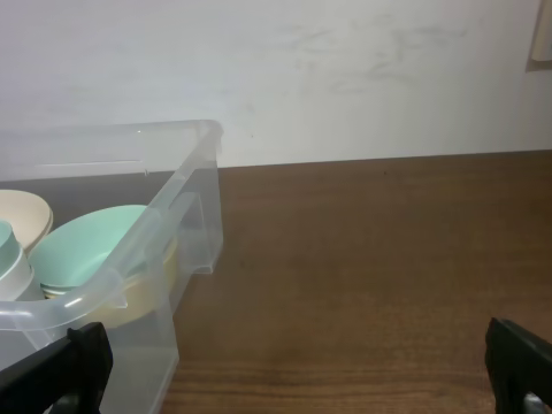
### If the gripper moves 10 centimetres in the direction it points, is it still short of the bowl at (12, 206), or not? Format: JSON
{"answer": true}

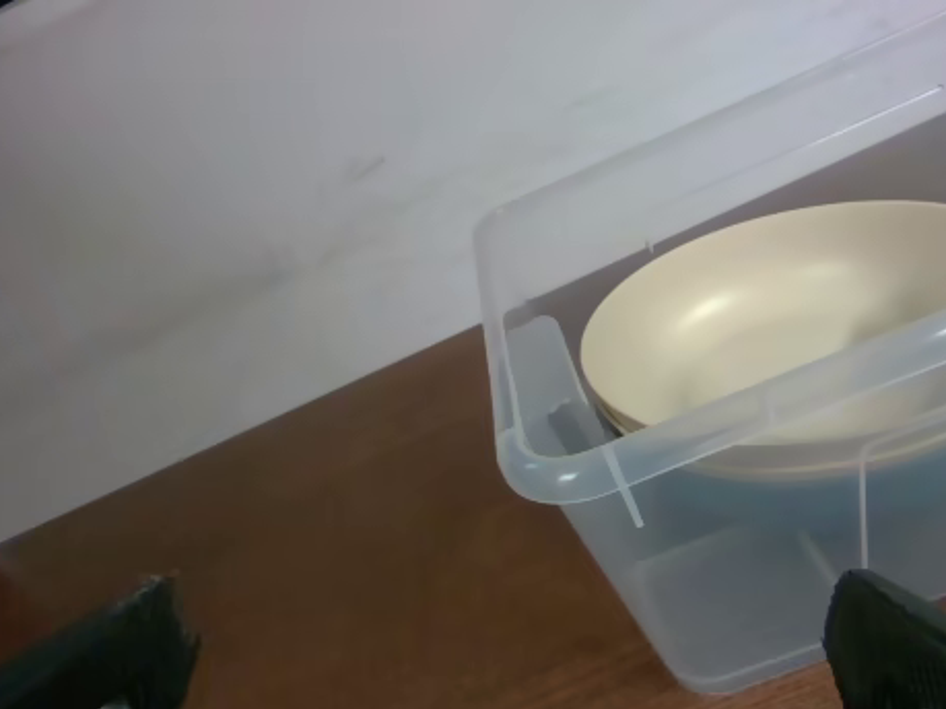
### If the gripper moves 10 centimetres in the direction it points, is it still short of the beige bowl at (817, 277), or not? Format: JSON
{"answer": true}

